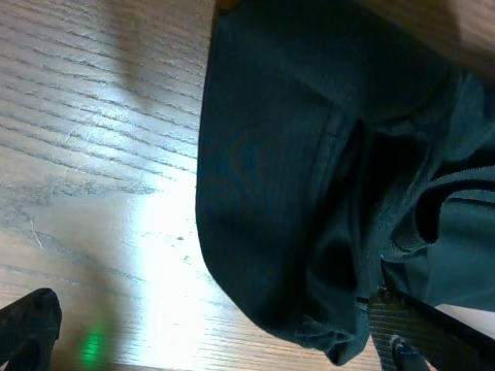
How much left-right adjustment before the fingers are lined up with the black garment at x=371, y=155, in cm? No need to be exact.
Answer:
right by 8
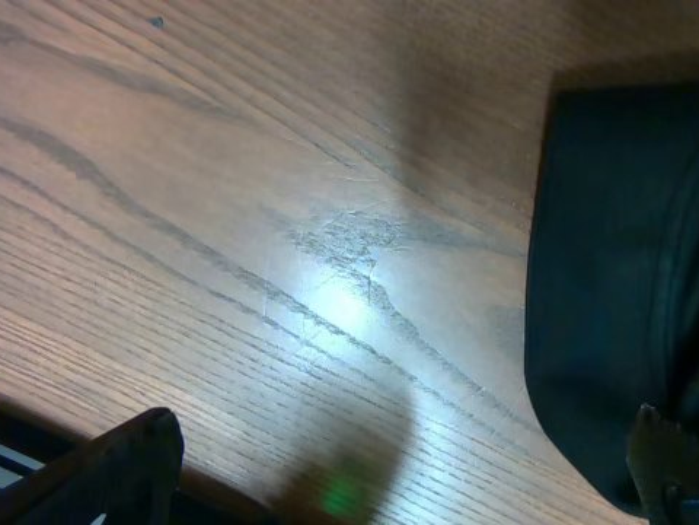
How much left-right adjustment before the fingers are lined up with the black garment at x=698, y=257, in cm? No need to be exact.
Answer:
right by 14
